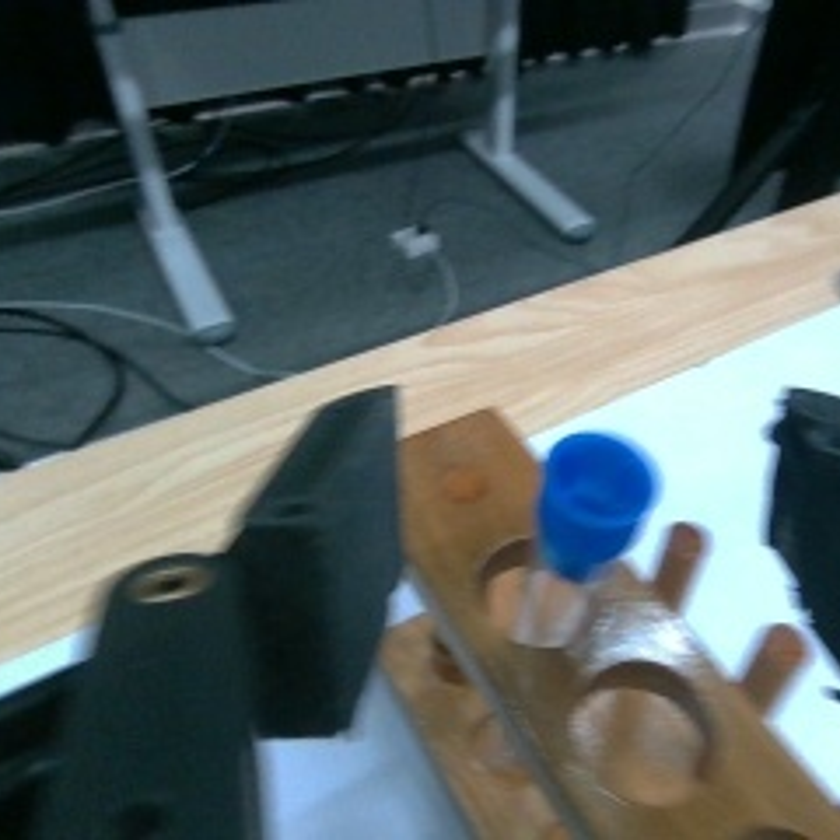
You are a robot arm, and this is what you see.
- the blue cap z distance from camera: 10.8 centimeters.
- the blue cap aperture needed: 1.5 centimeters.
